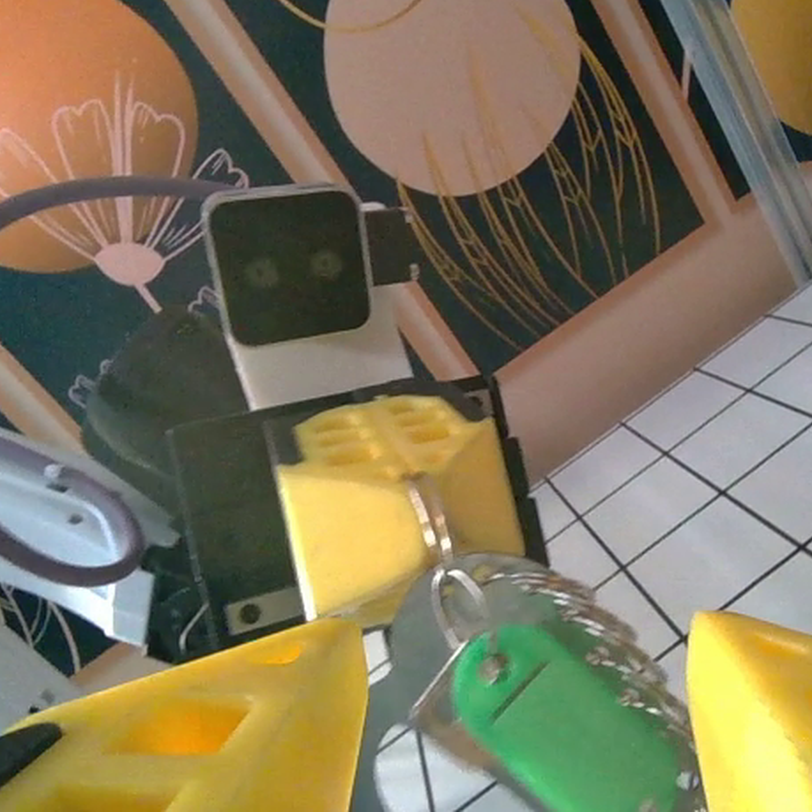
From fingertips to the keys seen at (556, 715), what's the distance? About 3.4 cm from the keys seen at (556, 715).
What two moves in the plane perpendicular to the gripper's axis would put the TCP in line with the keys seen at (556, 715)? It's 0.6 cm right and 3.0 cm down.
